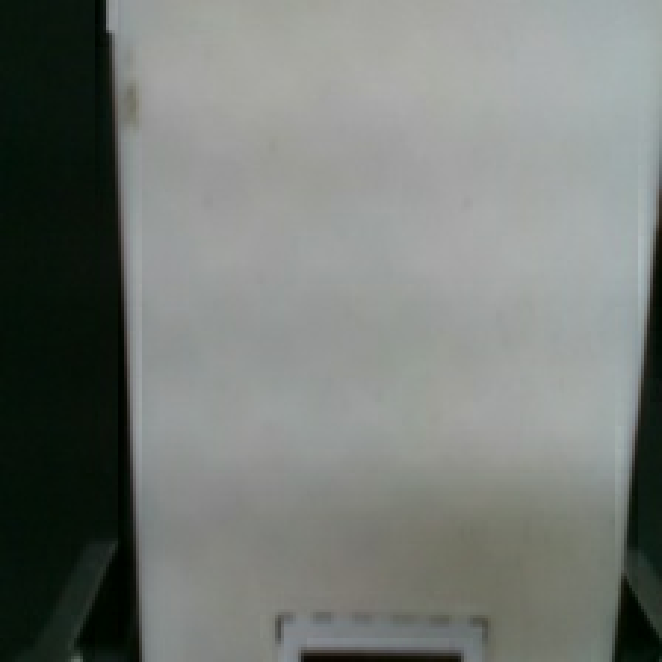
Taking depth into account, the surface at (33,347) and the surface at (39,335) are 5 mm apart.
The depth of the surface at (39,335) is 220 mm.
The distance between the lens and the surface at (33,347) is 221 mm.
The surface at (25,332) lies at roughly 220 mm from the camera.
